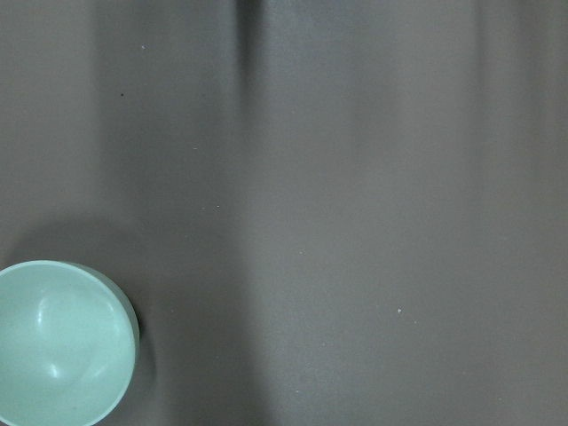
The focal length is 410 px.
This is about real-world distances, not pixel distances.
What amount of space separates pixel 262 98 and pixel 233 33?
0.059 metres

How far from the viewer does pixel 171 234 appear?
0.354 metres

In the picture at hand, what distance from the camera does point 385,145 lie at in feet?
1.142

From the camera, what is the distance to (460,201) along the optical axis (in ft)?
1.149

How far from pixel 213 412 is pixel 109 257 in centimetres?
16.3

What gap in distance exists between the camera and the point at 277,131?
1.143 feet

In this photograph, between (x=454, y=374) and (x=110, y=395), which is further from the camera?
(x=454, y=374)

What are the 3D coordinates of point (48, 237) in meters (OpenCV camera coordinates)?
(-0.205, 0.022, 0.355)

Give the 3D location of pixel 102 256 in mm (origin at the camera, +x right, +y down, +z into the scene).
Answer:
(-158, 39, 356)

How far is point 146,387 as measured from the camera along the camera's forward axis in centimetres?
36.1

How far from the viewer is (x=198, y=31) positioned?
1.131ft

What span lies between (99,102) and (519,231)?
1.229ft

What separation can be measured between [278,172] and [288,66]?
0.090 m

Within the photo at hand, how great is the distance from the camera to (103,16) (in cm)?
34.5

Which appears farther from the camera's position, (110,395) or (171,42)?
(171,42)

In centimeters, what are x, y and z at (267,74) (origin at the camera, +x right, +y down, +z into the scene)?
(-1.5, -11.6, 34.6)

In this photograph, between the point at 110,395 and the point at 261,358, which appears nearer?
the point at 110,395

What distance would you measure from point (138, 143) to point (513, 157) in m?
0.319

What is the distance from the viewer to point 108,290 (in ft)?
1.021

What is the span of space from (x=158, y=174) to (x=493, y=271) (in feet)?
0.984

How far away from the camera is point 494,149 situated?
347 mm
